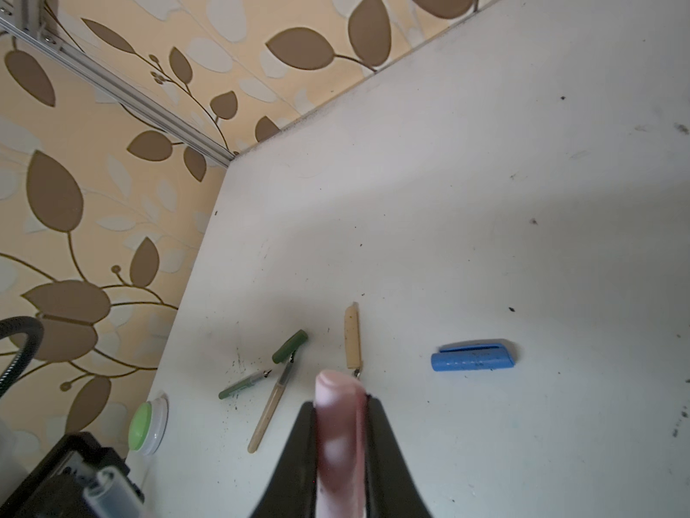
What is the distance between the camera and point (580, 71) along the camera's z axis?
243 millimetres

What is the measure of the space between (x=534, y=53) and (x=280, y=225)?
0.380 m

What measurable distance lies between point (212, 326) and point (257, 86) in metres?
0.443

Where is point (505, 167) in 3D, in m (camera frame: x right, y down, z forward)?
(0.142, -0.076, 0.259)

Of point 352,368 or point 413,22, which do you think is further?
point 413,22

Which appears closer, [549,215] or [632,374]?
[632,374]

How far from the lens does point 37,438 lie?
1.802ft

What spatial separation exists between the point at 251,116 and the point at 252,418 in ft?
1.879

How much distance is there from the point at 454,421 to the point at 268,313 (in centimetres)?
28.3

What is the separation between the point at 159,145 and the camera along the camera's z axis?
71.0 centimetres

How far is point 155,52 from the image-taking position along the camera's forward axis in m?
0.540

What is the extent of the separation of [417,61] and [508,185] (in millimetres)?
242

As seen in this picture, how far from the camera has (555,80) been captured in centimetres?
25.6

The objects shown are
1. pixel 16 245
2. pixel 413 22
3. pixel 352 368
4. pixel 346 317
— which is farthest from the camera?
pixel 16 245

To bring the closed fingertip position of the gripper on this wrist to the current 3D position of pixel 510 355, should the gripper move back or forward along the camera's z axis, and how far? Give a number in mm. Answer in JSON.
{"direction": "forward", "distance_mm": 108}

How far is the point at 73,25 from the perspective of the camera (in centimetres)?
52.5

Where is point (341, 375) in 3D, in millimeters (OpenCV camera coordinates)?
(-1, 34, 91)

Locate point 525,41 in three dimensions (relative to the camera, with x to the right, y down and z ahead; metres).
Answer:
(0.180, -0.204, 0.289)

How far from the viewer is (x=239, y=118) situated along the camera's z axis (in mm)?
660

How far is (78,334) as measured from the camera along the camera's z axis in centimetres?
59.4

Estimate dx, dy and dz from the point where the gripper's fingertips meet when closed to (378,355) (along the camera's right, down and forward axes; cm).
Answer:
(3.5, 3.8, 18.6)

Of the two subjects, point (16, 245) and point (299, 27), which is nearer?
point (299, 27)

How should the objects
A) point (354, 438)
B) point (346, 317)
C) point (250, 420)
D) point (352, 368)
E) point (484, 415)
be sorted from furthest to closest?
point (250, 420), point (346, 317), point (352, 368), point (484, 415), point (354, 438)

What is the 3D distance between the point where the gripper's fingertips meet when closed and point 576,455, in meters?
0.169

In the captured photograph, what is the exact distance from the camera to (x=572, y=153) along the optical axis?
226 mm

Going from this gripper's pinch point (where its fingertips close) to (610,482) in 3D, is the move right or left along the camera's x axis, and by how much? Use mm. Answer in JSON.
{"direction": "right", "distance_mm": 146}

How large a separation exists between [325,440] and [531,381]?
17.6cm
